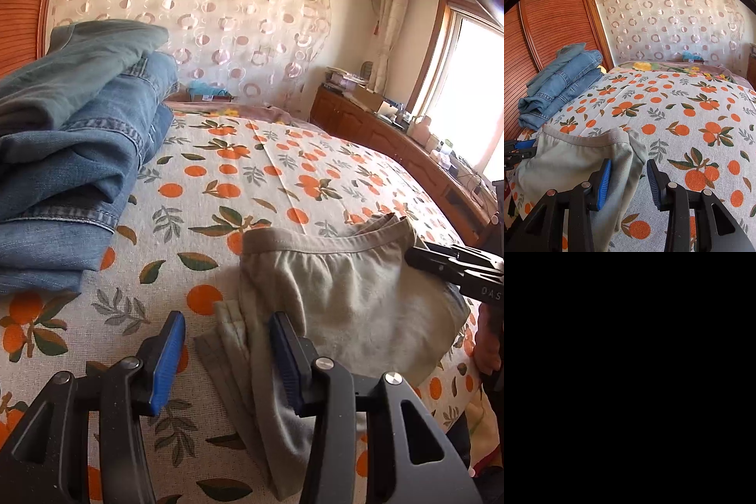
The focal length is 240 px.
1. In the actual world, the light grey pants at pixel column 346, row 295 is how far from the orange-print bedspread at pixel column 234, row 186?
About 14.0 centimeters apart.
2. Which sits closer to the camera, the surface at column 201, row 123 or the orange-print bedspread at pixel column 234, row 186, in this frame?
The orange-print bedspread at pixel column 234, row 186 sits closer.
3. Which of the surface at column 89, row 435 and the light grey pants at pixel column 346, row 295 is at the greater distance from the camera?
That's the light grey pants at pixel column 346, row 295.
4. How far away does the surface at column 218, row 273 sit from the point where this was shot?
About 15.2 centimeters.
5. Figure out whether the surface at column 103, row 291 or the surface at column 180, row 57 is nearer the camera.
Closer: the surface at column 103, row 291
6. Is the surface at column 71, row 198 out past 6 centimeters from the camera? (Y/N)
Y
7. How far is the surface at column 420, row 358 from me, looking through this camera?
Roughly 12.4 centimeters from the viewpoint.
